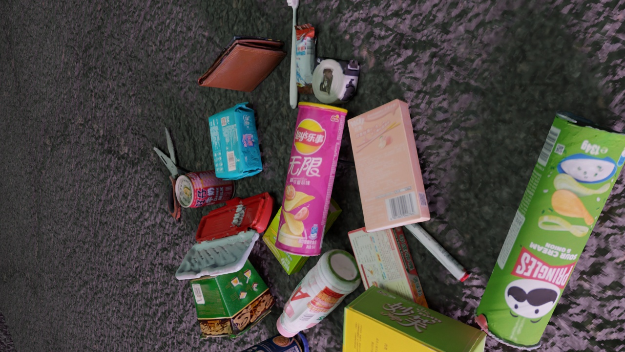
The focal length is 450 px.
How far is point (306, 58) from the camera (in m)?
0.668
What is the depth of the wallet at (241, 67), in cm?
72.8
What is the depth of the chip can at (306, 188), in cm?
64.0
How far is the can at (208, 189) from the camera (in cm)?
84.6
